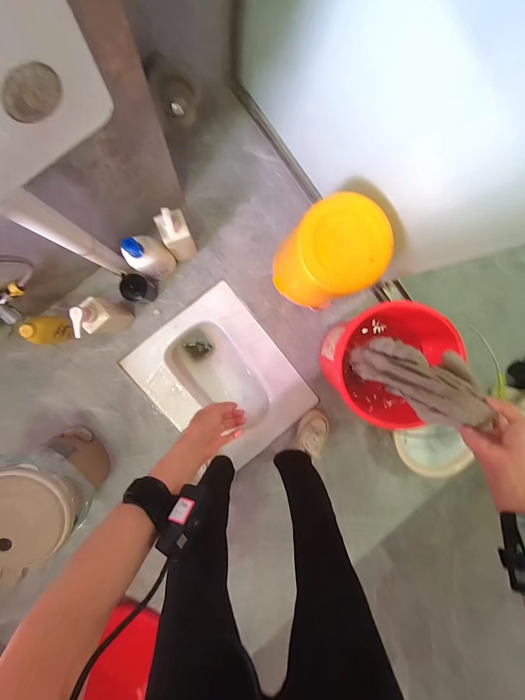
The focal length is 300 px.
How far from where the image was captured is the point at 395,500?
3.615ft

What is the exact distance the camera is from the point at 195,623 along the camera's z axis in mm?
474

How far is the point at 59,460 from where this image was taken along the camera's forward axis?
2.490 feet

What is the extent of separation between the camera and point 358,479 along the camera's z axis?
3.591 ft

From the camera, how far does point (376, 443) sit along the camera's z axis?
1.087 m

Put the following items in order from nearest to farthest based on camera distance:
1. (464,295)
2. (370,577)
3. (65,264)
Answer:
1. (65,264)
2. (370,577)
3. (464,295)

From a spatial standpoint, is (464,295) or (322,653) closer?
(322,653)

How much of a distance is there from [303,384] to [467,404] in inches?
23.86

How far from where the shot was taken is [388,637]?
85.6 cm

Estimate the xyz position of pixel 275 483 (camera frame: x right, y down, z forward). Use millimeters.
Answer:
(45, 468, 1053)

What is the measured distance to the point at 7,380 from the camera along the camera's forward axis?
38.03 inches

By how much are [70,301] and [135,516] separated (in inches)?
32.33

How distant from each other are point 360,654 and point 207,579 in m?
0.257

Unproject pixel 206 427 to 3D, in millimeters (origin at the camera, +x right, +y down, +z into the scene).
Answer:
(-80, 111, 429)

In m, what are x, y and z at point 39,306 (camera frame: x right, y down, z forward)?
(-0.648, -0.125, 0.870)

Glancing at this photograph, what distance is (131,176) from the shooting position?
0.663 metres

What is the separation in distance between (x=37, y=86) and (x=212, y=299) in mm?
707

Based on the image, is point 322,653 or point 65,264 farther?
point 65,264

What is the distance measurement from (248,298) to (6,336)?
0.721 m

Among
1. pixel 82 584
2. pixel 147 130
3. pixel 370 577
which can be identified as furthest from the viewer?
pixel 370 577

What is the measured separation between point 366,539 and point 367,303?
848mm

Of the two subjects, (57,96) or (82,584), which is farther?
(57,96)

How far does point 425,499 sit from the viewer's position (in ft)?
3.657
